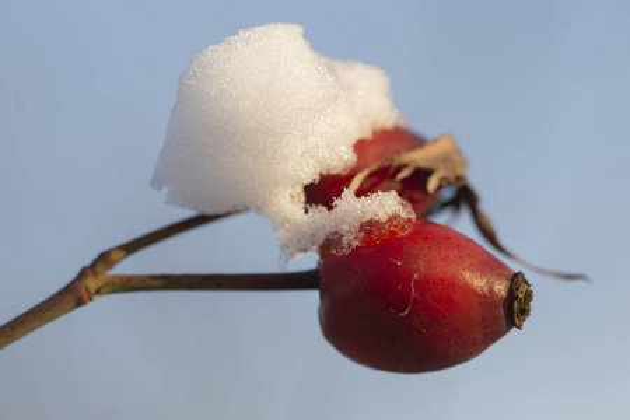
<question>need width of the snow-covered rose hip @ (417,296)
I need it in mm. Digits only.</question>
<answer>12</answer>
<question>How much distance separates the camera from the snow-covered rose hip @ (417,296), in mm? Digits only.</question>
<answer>88</answer>
